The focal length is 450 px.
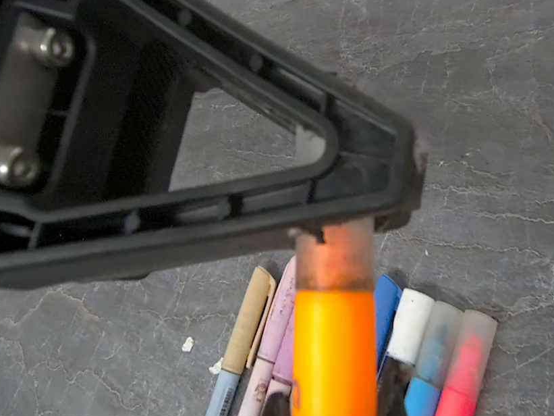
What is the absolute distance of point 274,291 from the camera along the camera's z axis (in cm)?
28.5

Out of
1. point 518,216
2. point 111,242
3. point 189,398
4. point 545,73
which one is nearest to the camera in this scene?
point 111,242

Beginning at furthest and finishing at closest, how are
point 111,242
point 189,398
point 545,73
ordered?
point 189,398 > point 545,73 > point 111,242

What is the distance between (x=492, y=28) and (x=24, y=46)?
0.29m

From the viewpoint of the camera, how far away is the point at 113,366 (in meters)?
0.34

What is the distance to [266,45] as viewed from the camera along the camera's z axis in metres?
0.09

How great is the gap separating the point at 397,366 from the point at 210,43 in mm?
182

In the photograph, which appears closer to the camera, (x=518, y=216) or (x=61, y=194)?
(x=61, y=194)

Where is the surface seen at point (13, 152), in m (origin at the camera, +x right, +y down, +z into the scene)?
(-0.047, -0.010, 0.087)

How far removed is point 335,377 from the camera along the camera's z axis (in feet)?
0.27

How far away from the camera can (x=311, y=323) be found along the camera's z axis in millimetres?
84

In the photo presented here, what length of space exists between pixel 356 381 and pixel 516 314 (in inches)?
6.59

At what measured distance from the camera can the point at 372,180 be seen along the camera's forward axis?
0.08 meters

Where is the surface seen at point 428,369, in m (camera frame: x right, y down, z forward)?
(0.072, 0.070, 0.214)

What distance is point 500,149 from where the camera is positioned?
0.25 meters

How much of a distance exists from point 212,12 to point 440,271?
195mm

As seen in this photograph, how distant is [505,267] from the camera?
22.4 cm

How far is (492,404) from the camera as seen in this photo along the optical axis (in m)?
0.21

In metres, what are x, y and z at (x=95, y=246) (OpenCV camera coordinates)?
(-0.031, 0.006, 0.084)

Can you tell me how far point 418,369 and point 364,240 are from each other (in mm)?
154

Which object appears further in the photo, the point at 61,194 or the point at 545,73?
the point at 545,73

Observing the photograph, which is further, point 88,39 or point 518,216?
point 518,216

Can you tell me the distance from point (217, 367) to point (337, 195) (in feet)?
0.76
